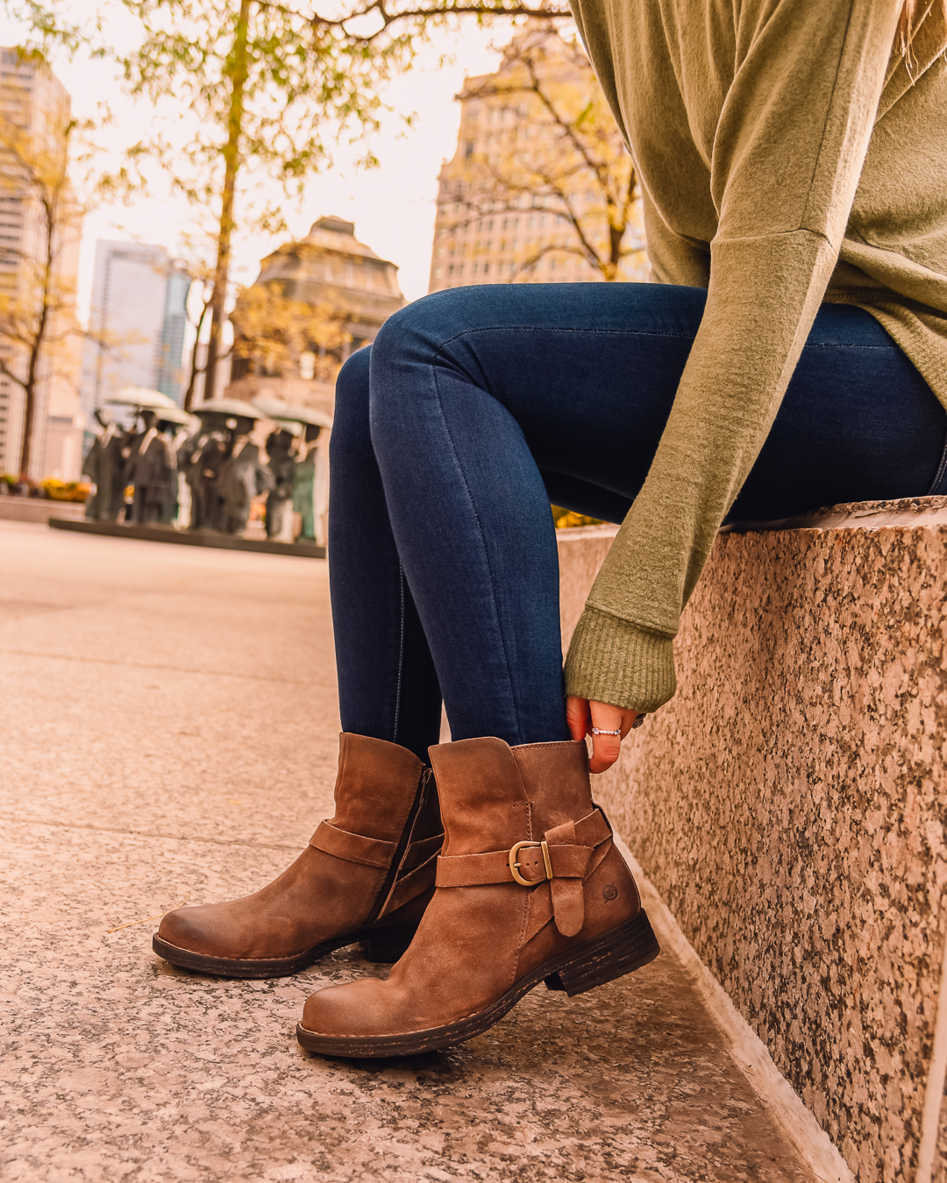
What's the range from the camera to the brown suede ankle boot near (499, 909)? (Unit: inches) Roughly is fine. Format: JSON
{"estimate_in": 41}
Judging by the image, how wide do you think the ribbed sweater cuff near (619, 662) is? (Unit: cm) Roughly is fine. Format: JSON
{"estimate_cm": 8}
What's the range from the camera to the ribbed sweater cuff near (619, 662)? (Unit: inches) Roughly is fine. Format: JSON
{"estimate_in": 41}
